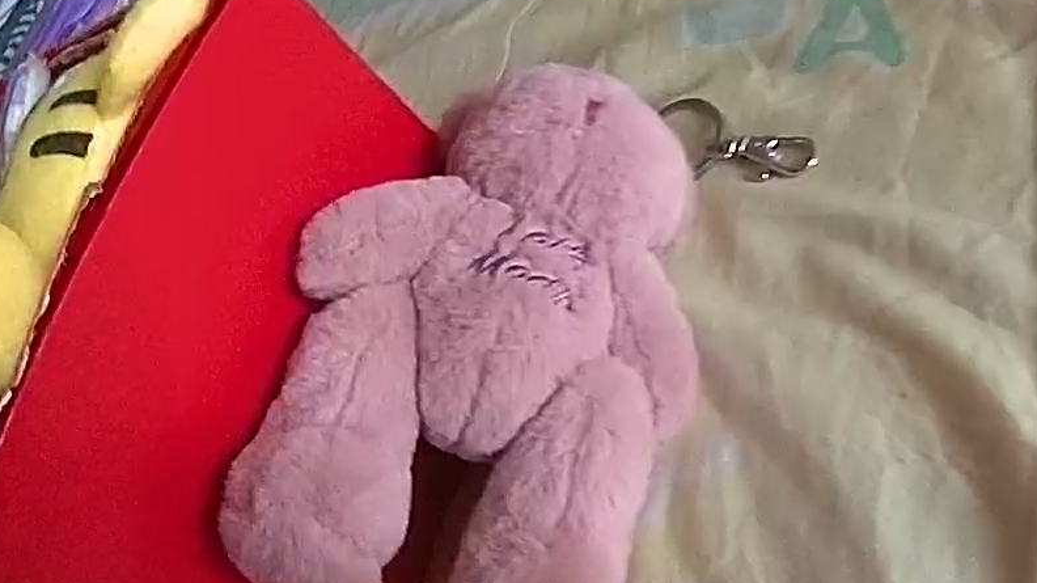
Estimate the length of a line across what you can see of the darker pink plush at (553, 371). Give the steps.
Actual size ≈ 9.1 cm
Edges: (324, 303), (687, 412)
Size in the image = sqrt((687 - 324)^2 + (412 - 303)^2) = 379 px
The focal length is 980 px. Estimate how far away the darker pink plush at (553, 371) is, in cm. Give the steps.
Depth = focal length * actual size / size in the image = 980 * 9.1 / 379 = 23.5 cm
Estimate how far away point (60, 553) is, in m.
0.170
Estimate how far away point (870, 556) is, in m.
0.205
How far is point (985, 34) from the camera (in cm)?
25.6
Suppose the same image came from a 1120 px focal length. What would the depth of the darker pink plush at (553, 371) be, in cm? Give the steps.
Depth = focal length * actual size / size in the image = 1120 * 9.1 / 379 = 26.9 cm
